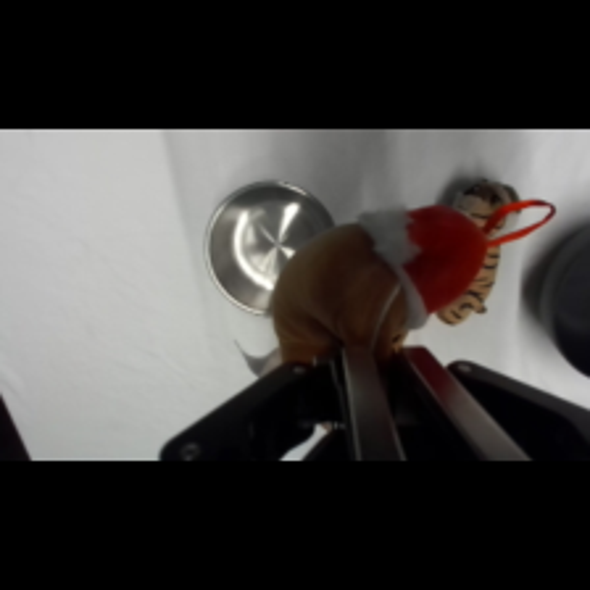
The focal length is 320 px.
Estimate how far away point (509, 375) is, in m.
0.38
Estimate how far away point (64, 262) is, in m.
0.38
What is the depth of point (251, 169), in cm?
33.5
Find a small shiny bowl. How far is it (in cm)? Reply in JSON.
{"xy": [254, 235], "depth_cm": 34.8}
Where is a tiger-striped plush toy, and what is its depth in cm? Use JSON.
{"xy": [480, 201], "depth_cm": 28.1}
